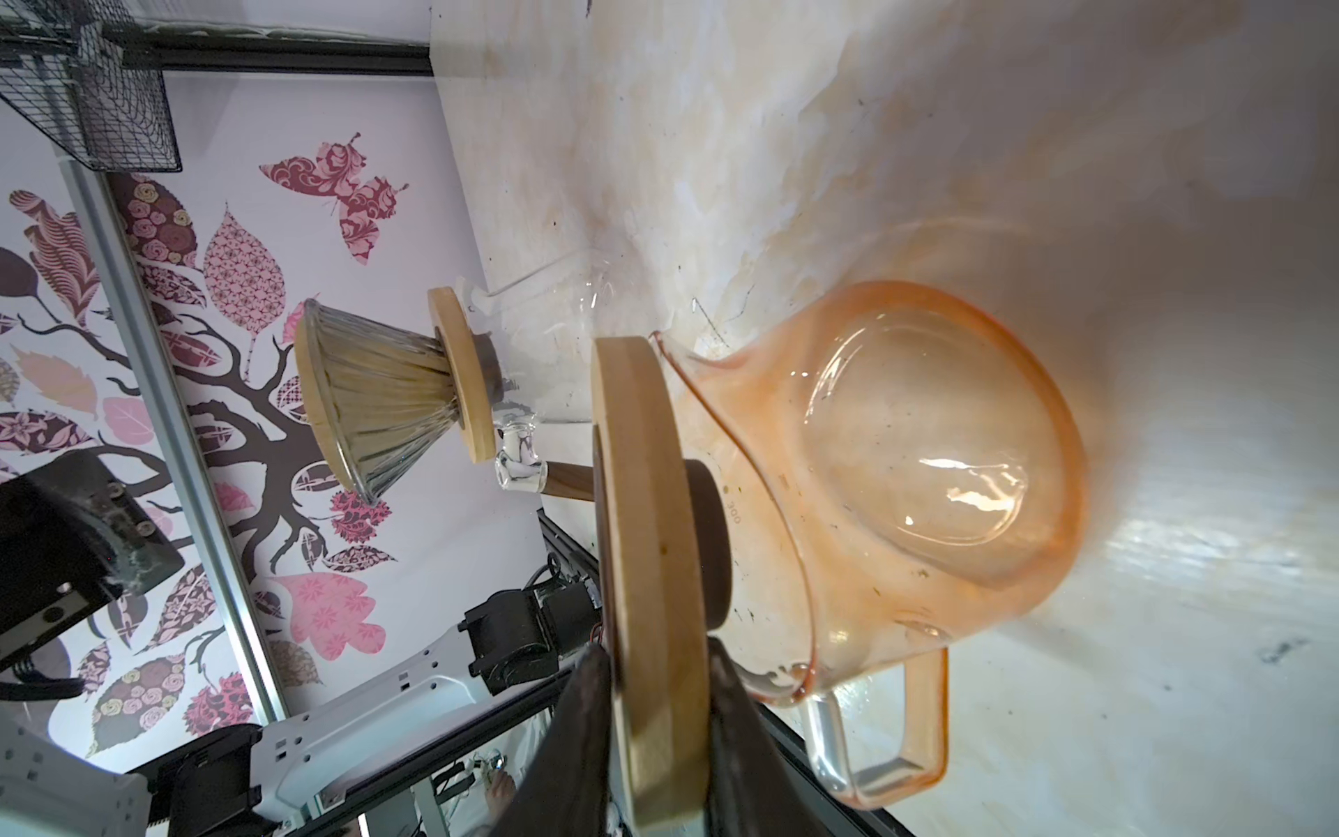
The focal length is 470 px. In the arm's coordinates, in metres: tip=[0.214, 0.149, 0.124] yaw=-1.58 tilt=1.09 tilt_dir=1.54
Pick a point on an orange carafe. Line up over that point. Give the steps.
Orange carafe: at (964, 489)
Spot straight below the gripper: (967, 495)
Offset right in the image ≈ -0.002 m
Offset up in the image ≈ 0.001 m
Image right, in the arm's axes = (cos(yaw), sin(yaw)) = (cos(-1.58), sin(-1.58)) = (-0.009, -1.000)
Image up, in the arm's axes = (-sin(yaw), cos(yaw)) = (1.000, -0.009)
Move = offset right * image right + offset up * image up = -0.002 * (-0.009, -1.000) + 0.001 * (1.000, -0.009) = (0.001, 0.002) m
Target = tip + move = (0.214, 0.149) + (0.001, 0.002) = (0.215, 0.151) m
Distance to move = sqrt(0.001^2 + 0.002^2) = 0.002 m
Lined up to begin with (within 0.02 m)? 0.002 < 0.02, so yes
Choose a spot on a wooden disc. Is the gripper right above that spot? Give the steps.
Wooden disc: at (448, 318)
Spot straight below the gripper: (967, 495)
Offset right in the image ≈ -0.205 m
Offset up in the image ≈ 0.014 m
Image right, in the arm's axes = (cos(yaw), sin(yaw)) = (cos(-1.58), sin(-1.58)) = (-0.009, -1.000)
Image up, in the arm's axes = (-sin(yaw), cos(yaw)) = (1.000, -0.009)
Move = offset right * image right + offset up * image up = -0.205 * (-0.009, -1.000) + 0.014 * (1.000, -0.009) = (0.016, 0.205) m
Target = tip + move = (0.214, 0.149) + (0.016, 0.205) = (0.230, 0.354) m
Distance to move = sqrt(0.016^2 + 0.205^2) = 0.206 m
Lined up (within 0.02 m)? 0.206 >= 0.02, so no
